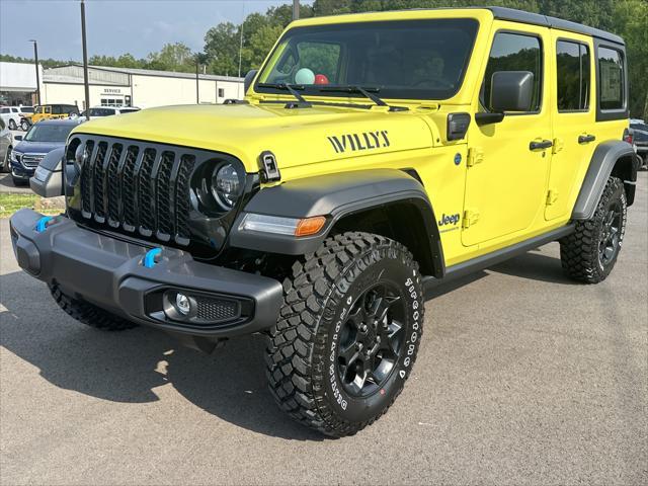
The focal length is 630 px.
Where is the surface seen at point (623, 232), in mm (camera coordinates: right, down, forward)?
(2763, -98, 5848)

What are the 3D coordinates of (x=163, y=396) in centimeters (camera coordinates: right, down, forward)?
(-86, 83, 341)

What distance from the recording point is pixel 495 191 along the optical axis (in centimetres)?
391

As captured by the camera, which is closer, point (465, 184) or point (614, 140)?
point (465, 184)

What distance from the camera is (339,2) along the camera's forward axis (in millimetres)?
7602

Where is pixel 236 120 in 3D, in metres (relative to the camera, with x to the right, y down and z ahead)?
(-0.43, -0.60, 3.09)

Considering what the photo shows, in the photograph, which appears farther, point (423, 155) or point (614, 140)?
point (614, 140)

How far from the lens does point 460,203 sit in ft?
11.9

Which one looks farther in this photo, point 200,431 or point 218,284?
point 200,431

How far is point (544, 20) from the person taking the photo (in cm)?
438

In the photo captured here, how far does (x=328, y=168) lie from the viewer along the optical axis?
288 cm

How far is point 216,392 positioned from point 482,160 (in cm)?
202

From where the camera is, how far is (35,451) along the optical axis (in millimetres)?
2869

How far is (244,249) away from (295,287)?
0.27m

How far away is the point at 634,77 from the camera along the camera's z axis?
45.2 m

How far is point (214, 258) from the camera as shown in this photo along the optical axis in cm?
277

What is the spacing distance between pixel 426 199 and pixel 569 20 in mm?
2873

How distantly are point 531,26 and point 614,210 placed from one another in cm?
216

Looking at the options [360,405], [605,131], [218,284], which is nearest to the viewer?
[218,284]

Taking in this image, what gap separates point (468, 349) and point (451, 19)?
6.75 ft

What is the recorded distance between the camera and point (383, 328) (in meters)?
3.13

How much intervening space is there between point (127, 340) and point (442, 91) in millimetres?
2536

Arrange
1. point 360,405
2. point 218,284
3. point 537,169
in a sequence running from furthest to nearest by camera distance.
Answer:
1. point 537,169
2. point 360,405
3. point 218,284
